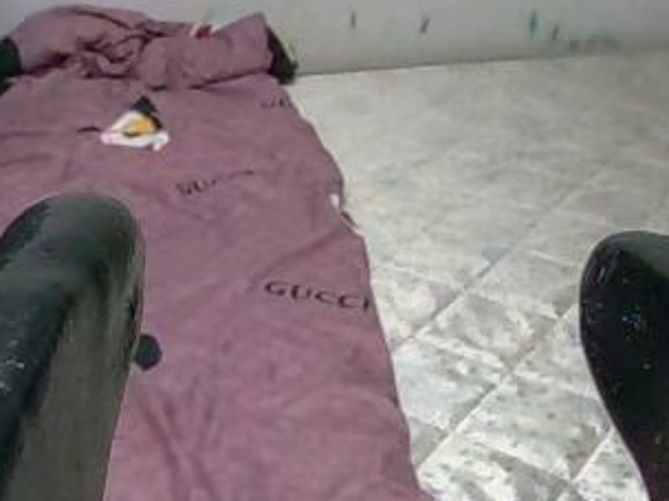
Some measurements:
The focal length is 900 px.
I'd like to know which is nearer the camera: the spot at pixel [181, 412] or the spot at pixel [115, 161].
spot at pixel [181, 412]
Tell me: the spot at pixel [194, 64] or the spot at pixel [201, 310], which is nearer the camera?
spot at pixel [201, 310]
From the camera, how far is the spot at pixel [174, 359]? [inches] Number only.
29.6
How much further away from here is the spot at pixel [447, 119] than the spot at pixel [190, 332]? [inches] Number only.
18.9
how far is it the spot at pixel [190, 332] to the spot at pixel [447, 119]
[inches] Number only.
24.2
What's the 3D distance the spot at pixel [174, 359] to the spot at pixel [194, 64]? [inches] Number only.
26.0
